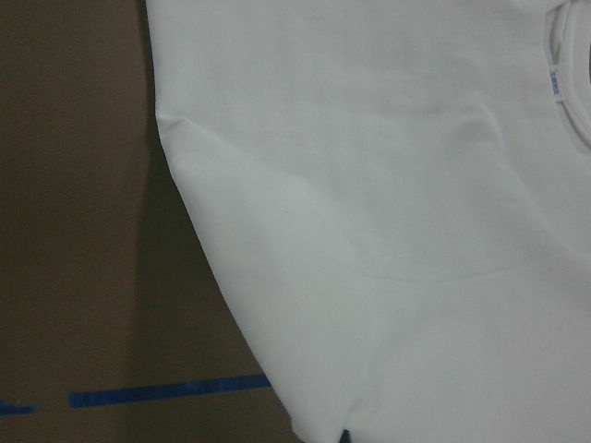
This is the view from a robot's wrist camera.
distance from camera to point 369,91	0.335 metres
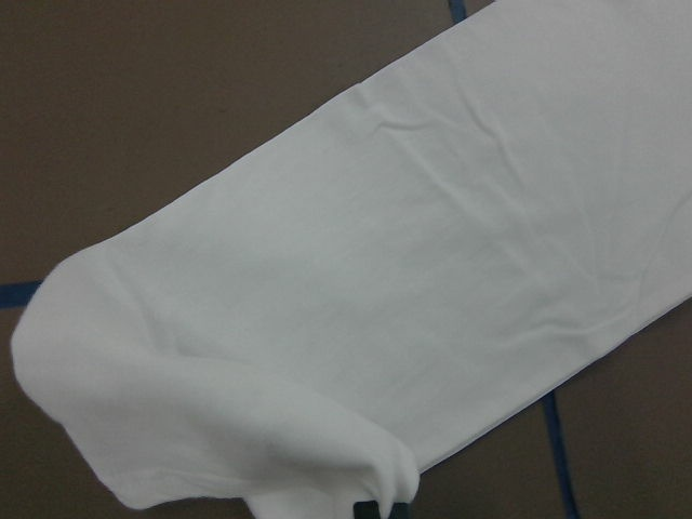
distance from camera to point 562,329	0.260 metres
